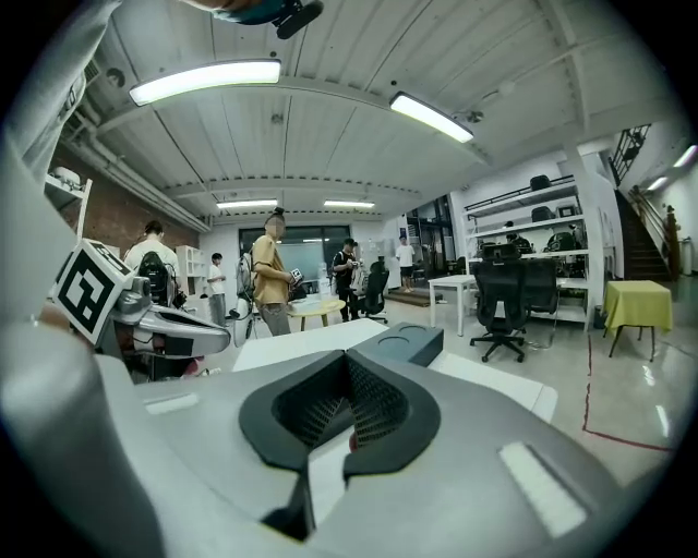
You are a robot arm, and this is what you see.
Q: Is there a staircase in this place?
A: Yes, a staircase goes up on the right side of the room.
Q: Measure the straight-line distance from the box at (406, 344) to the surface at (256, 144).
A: It's about 2.74 m.
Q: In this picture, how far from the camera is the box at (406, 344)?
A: Around 0.38 m.
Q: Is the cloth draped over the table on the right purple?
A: No, that cloth is a yellow-green colour.
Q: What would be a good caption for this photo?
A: A fisheye view past a gripper's dark jaws shows several people standing around a bright workshop.
